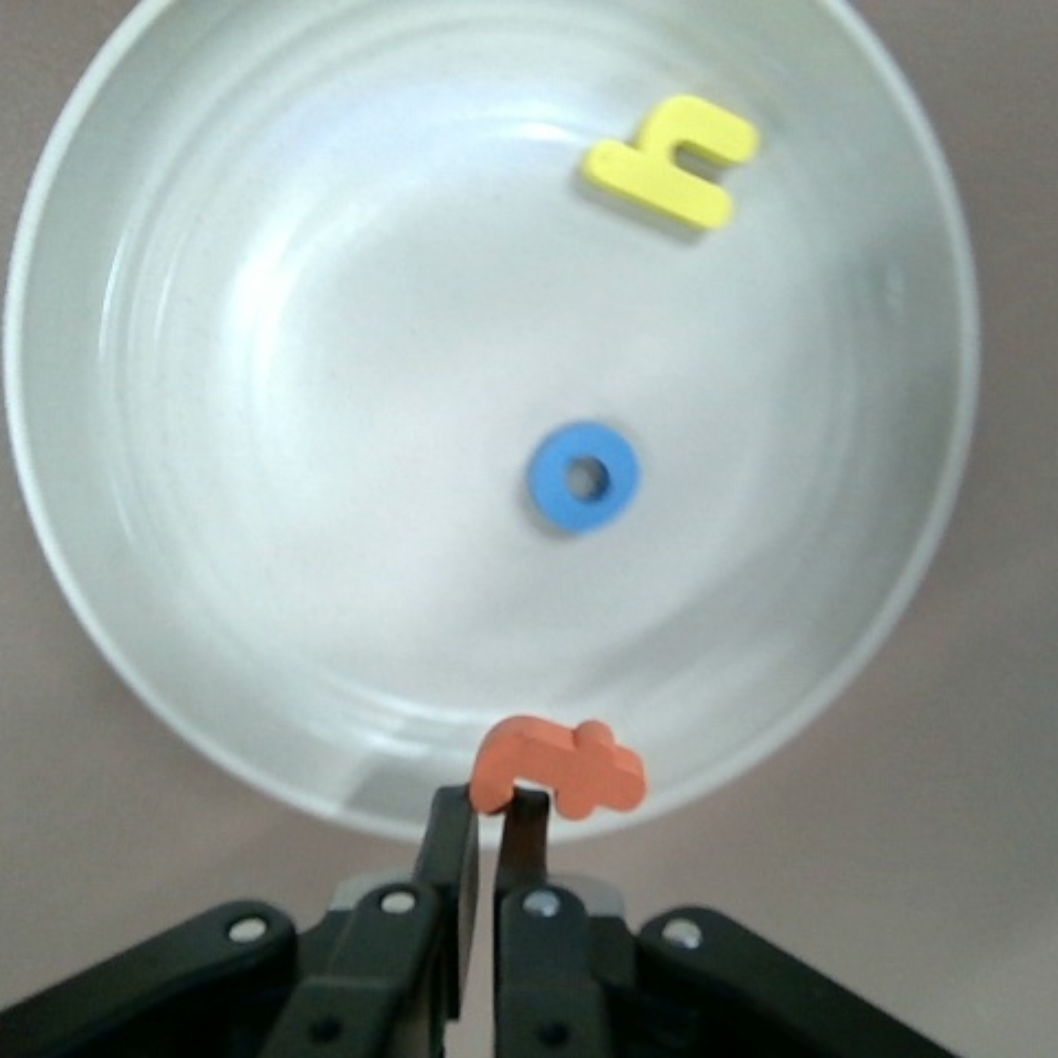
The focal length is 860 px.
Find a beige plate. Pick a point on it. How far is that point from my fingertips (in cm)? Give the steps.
Where the fingertips would meet: at (495, 843), depth ≈ 16.4 cm
Beige plate: at (128, 662), depth ≈ 17.1 cm
Forward = object depth - fingertip depth = 17.1 - 16.4 = 0.7 cm
Right of the fingertips ≈ -7.4 cm
Down from the fingertips ≈ -3.4 cm
Straight-line distance = sqrt(forward^2 + right^2 + down^2) = sqrt(0.7^2 + (-7.4)^2 + (-3.4)^2) = 8.2 cm
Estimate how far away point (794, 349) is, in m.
0.201
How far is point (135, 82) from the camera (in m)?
0.147
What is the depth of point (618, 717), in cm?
21.8
